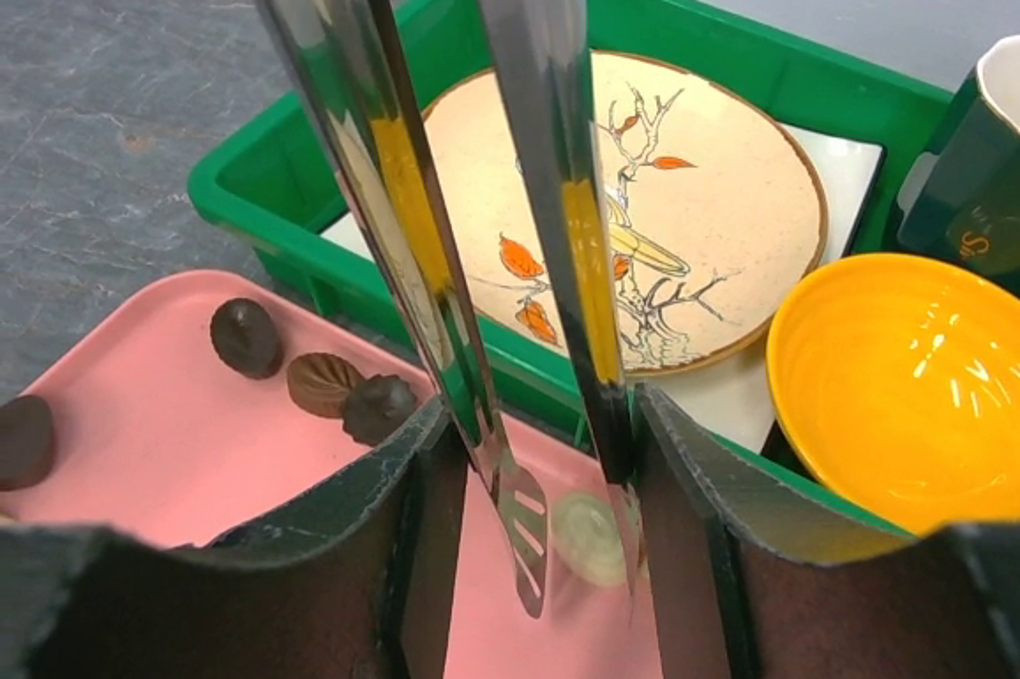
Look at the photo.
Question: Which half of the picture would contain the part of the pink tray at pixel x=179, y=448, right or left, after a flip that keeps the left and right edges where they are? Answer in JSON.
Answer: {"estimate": "left"}

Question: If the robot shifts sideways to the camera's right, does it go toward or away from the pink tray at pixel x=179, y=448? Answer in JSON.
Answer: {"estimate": "away from"}

